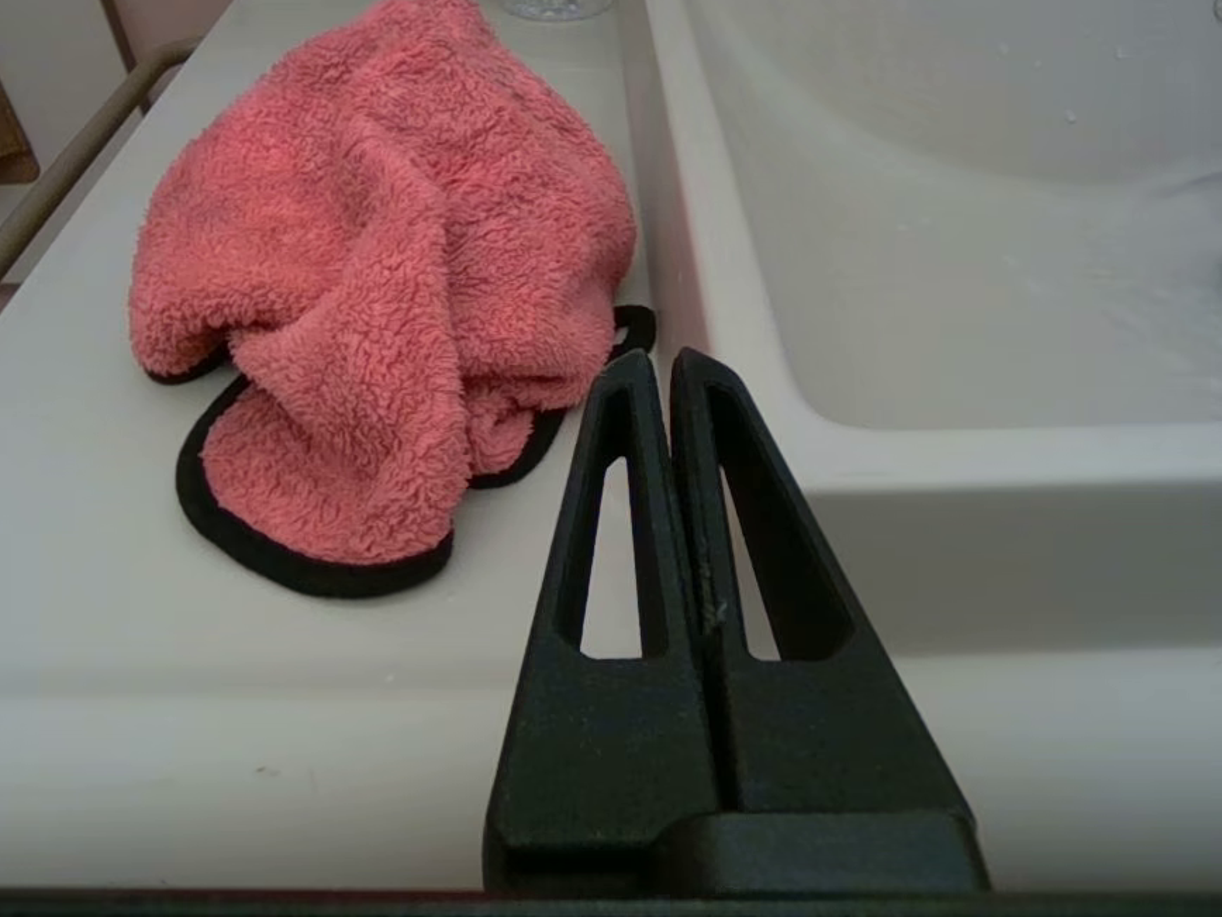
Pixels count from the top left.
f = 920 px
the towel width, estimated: 151mm.
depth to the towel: 210mm.
